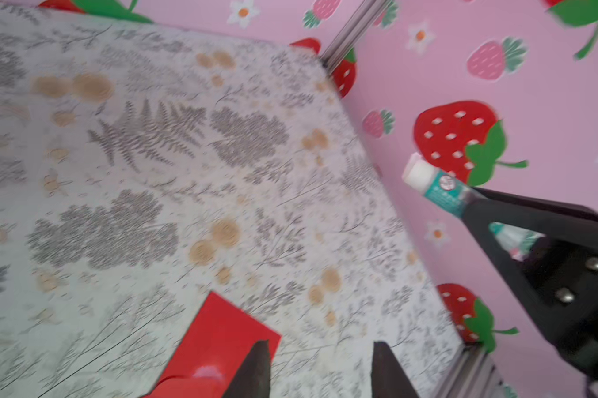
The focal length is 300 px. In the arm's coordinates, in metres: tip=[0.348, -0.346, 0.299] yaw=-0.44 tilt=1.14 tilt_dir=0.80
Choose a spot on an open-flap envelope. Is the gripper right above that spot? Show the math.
Open-flap envelope: pixel (222, 334)
Going straight down, the gripper lands at: (166, 373)
Gap right in the picture ~ 0.047 m
Gap up in the picture ~ 0.036 m
Picture right, in the arm's axes = (cos(yaw), sin(yaw)) = (cos(-0.44), sin(-0.44)) = (0.905, -0.426)
Picture up, in the arm's axes = (-sin(yaw), cos(yaw)) = (0.426, 0.905)
Move = gap right * picture right + gap up * picture up = 0.047 * (0.905, -0.426) + 0.036 * (0.426, 0.905) = (0.058, 0.013) m
Goal = tip + move = (0.348, -0.346) + (0.058, 0.013) = (0.406, -0.333) m
Distance to move = sqrt(0.058**2 + 0.013**2) = 0.059 m
Lined up (within 0.02 m)? 0.059 >= 0.02, so no
